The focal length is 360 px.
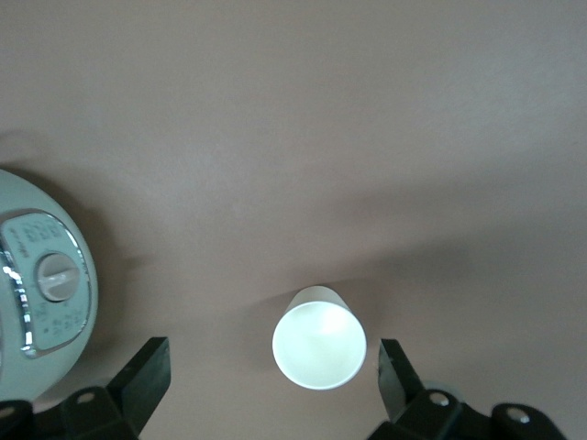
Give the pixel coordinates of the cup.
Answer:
(319, 337)

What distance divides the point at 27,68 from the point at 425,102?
40.3cm

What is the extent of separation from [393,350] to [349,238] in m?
0.233

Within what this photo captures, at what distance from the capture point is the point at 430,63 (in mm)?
345

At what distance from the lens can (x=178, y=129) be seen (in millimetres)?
361

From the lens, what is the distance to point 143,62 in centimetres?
35.5

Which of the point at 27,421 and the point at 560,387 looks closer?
the point at 27,421

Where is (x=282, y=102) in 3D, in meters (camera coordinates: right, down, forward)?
(-0.014, -0.122, 0.354)

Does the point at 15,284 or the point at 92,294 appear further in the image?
the point at 92,294

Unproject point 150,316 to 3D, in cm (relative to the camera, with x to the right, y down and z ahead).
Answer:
(-15.7, 10.0, 38.3)

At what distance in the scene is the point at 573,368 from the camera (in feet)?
1.217

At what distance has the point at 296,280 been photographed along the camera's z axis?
373 mm

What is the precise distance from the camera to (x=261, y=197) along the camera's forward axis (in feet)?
1.197

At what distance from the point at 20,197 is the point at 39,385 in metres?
0.166

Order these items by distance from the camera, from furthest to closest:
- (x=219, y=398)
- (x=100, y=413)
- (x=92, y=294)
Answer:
(x=219, y=398) → (x=92, y=294) → (x=100, y=413)

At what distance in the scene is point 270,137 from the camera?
14.10 inches

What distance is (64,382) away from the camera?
1.292 ft

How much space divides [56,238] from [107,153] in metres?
0.105
